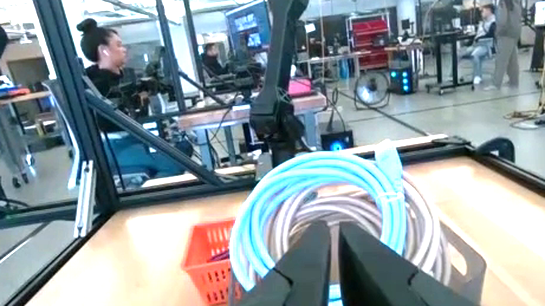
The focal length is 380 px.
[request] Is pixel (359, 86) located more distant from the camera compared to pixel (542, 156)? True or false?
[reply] true
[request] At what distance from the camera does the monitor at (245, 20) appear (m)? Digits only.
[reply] 3.49
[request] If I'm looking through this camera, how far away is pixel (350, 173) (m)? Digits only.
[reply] 0.31
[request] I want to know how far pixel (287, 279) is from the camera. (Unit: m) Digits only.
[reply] 0.07
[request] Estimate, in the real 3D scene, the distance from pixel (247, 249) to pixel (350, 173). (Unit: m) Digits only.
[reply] 0.10
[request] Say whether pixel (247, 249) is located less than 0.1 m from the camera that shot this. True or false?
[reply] false
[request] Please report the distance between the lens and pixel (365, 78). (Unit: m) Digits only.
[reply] 5.19
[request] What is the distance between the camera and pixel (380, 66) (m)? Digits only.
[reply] 5.34
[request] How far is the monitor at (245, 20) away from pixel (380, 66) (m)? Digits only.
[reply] 2.54
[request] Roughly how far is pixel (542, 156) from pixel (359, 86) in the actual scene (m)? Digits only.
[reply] 2.60
